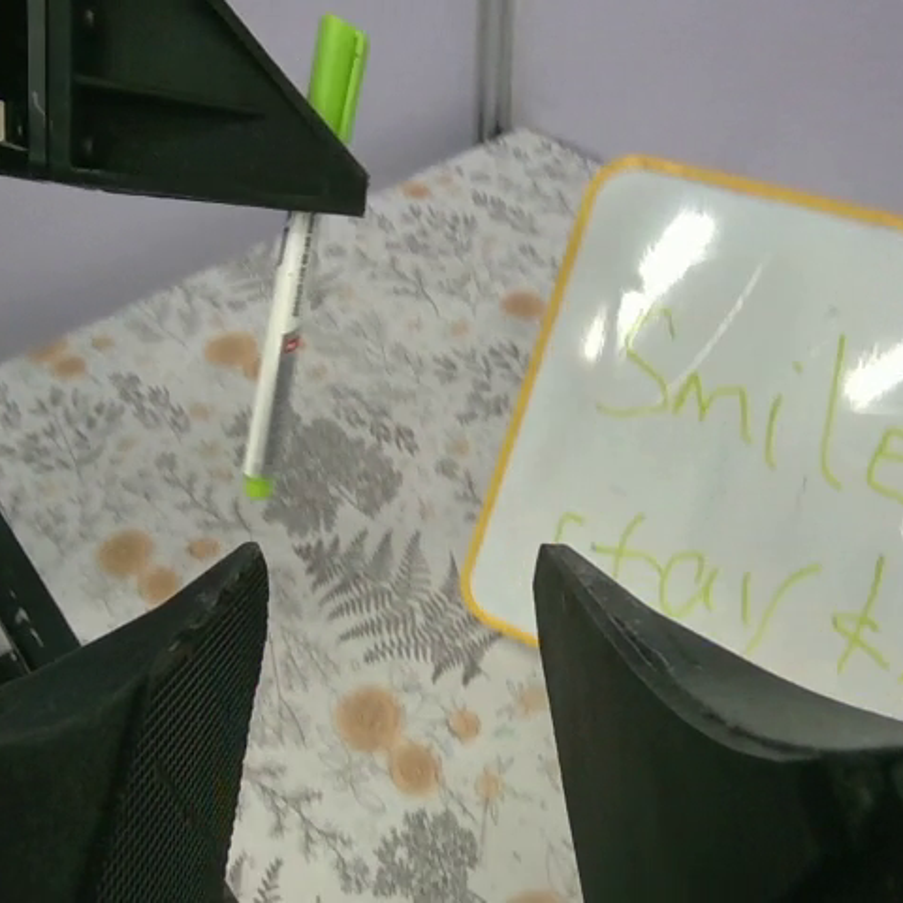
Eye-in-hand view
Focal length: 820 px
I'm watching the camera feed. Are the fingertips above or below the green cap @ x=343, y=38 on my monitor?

Below.

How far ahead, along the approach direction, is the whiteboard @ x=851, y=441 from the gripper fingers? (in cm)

18

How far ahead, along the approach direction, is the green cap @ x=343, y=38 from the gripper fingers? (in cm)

15

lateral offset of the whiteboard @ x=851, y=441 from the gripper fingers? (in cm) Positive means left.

-22

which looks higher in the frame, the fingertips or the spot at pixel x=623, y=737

The fingertips.

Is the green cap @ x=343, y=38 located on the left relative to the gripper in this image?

Yes.

